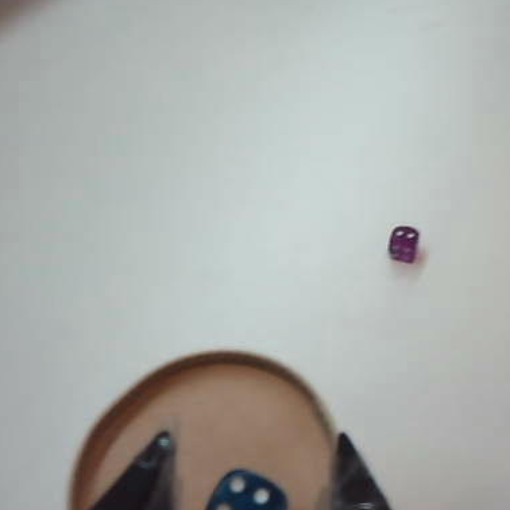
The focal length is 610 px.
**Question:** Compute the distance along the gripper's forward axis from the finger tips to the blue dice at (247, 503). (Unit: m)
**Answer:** 0.006 m.

